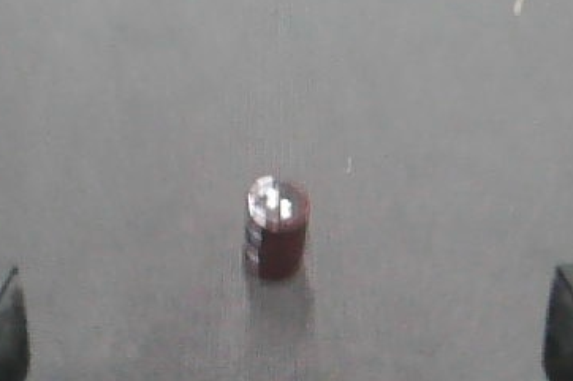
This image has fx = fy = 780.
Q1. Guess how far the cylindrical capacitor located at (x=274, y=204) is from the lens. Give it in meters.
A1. Roughly 0.366 m

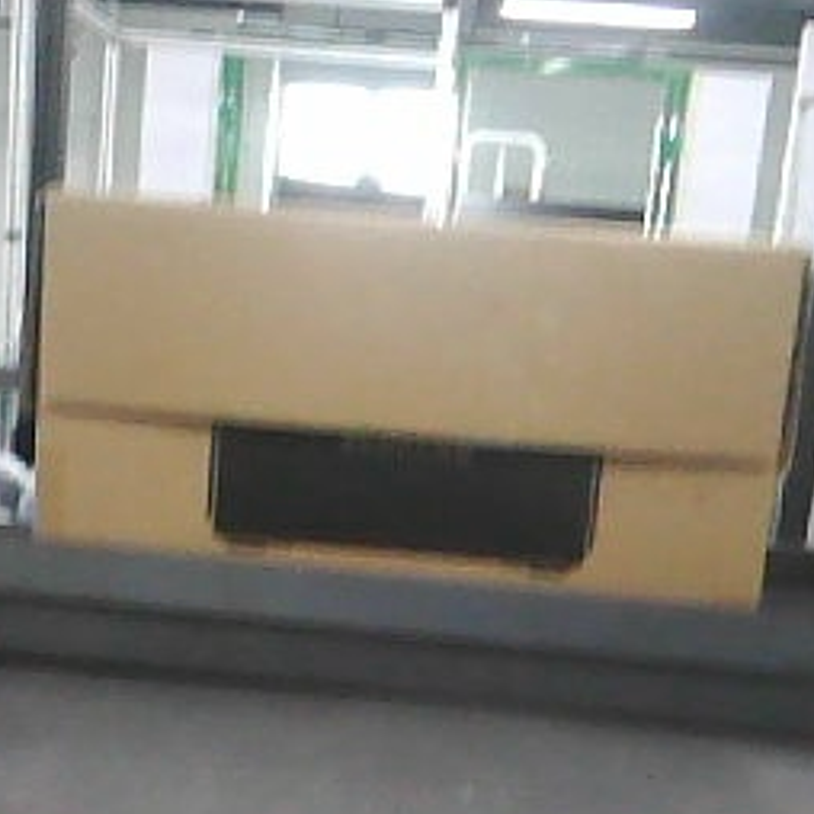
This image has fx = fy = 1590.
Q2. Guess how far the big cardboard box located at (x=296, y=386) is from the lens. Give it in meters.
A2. Roughly 0.980 m

